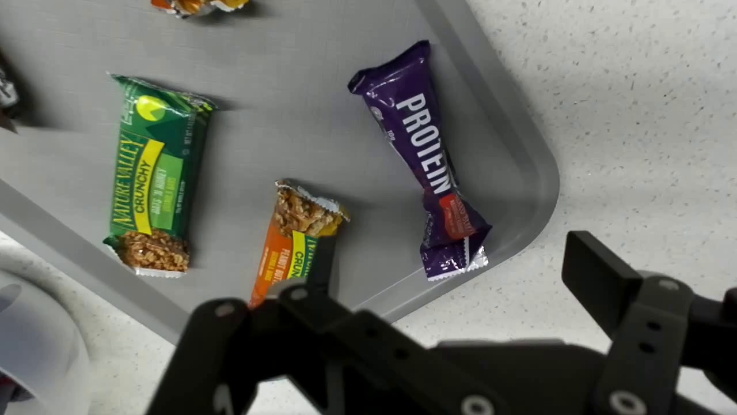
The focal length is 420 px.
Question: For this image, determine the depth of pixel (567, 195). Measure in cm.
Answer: 29.5 cm.

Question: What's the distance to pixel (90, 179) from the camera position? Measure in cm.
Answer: 26.7 cm.

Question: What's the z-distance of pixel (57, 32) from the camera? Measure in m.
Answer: 0.223 m.

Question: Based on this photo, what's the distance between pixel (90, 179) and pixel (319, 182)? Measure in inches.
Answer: 5.7 in.

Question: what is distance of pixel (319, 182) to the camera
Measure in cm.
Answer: 27.6 cm.

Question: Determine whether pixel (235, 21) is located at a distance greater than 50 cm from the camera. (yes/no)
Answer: No.

